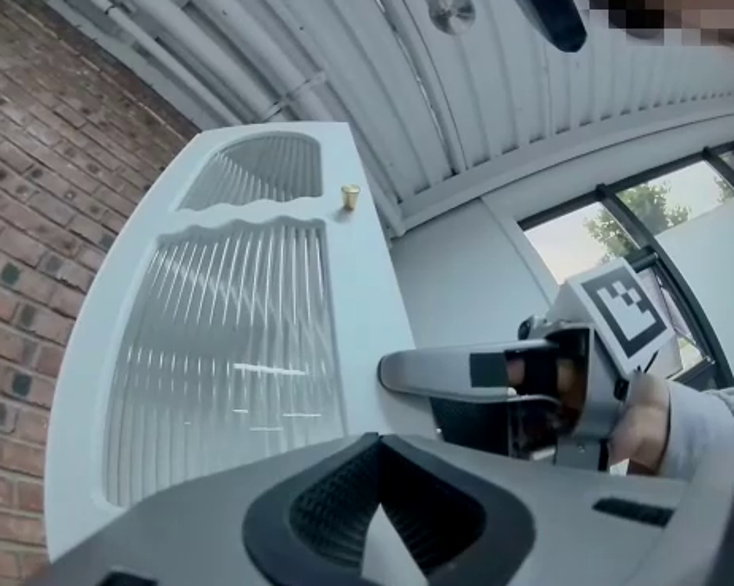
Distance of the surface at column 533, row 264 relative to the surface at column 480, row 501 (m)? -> Somewhere around 1.546 metres.
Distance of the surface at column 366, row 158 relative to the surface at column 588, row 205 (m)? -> Somewhere around 1.834 metres.
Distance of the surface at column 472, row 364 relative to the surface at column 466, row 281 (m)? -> Somewhere around 1.432 metres.
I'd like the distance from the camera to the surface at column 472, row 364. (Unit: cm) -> Depth: 11.2 centimetres.
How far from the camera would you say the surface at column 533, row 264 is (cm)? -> I'd estimate 124.5 centimetres.
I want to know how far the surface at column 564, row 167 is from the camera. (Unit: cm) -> Roughly 139.6 centimetres from the viewpoint.
